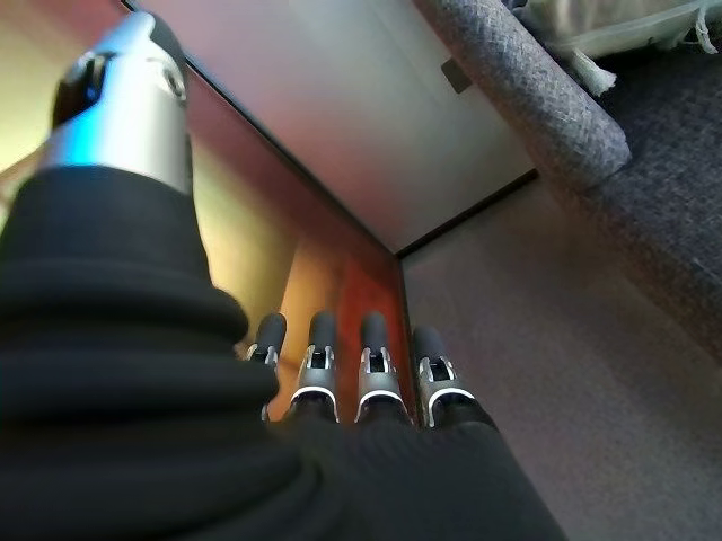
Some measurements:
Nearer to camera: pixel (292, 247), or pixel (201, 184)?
pixel (201, 184)
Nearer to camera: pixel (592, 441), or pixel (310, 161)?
pixel (592, 441)
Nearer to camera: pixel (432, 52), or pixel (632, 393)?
pixel (632, 393)
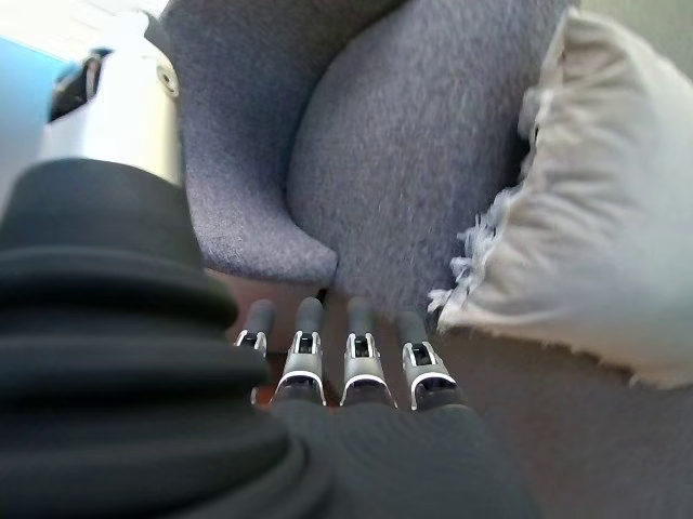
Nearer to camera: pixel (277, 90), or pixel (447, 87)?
pixel (447, 87)
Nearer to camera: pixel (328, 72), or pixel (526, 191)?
pixel (526, 191)
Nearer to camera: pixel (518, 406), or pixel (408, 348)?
pixel (408, 348)
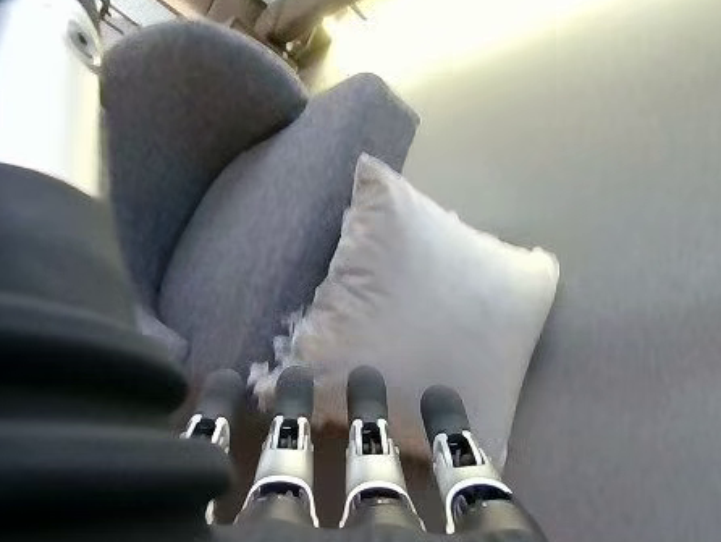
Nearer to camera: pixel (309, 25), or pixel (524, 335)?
pixel (524, 335)
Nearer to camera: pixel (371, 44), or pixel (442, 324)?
pixel (442, 324)
